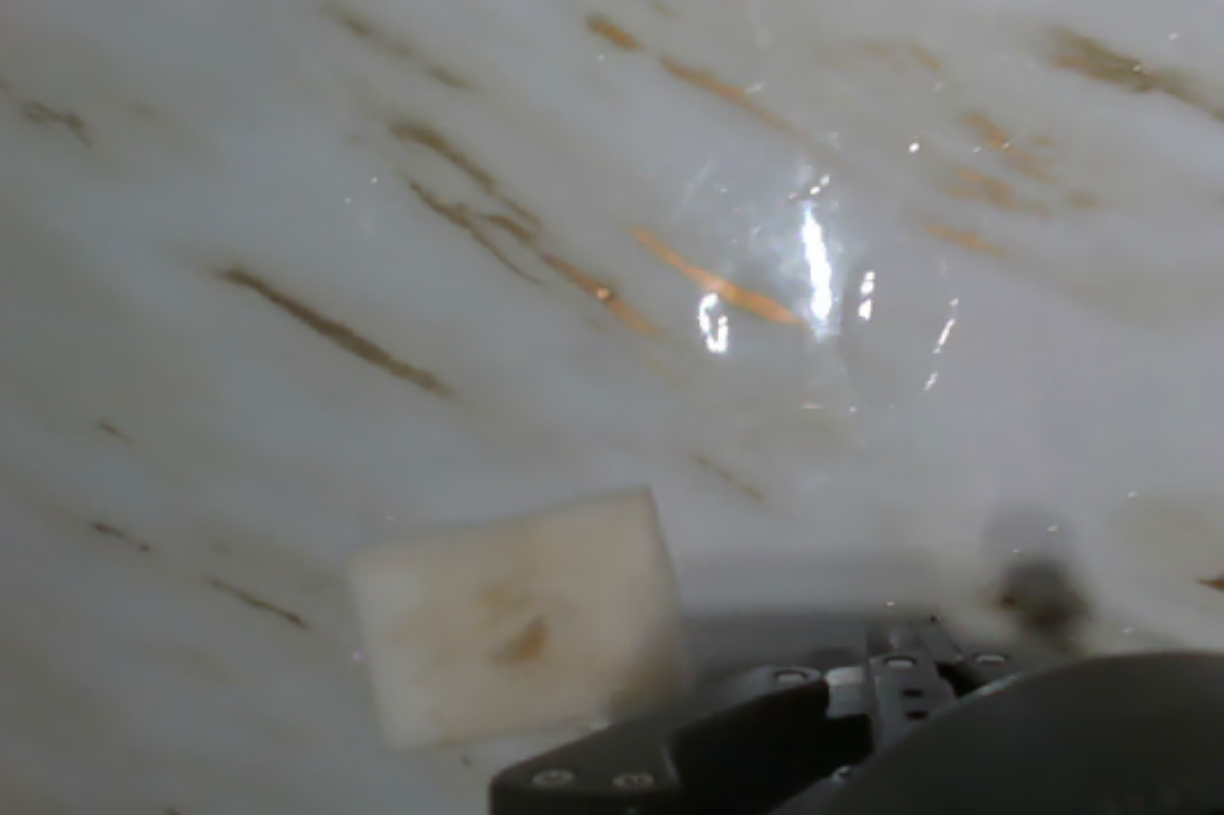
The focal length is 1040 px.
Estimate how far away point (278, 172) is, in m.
0.363
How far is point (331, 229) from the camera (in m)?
0.362
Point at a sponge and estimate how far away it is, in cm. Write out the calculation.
Position in the image: (520, 615)
Edges: (366, 655), (674, 591)
Size in pixels = √((674 − 366)² + (655 − 591)²) = 315 px
Real size ≈ 9.9 cm
Depth = focal length × real size ÷ size in pixels = 1040 × 9.9 ÷ 315 = 32.7 cm
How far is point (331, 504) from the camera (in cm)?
35.9
